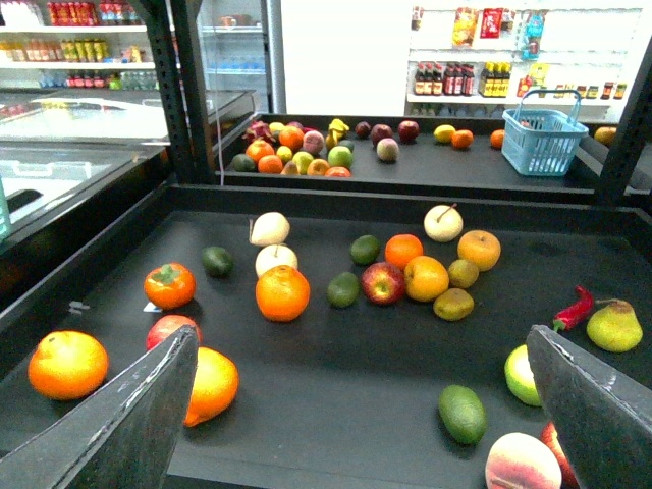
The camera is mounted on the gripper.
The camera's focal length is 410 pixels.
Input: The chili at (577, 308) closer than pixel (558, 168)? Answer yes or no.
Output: Yes.
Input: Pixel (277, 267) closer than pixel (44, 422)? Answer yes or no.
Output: No.
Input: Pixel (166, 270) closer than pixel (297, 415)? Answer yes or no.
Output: No.
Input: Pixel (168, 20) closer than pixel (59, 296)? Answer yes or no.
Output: No.
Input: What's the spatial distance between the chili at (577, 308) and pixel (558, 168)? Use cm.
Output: I get 78.6cm.
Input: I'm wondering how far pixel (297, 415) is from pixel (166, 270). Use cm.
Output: About 36.9cm.
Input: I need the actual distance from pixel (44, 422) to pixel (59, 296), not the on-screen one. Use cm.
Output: 24.4cm or so.
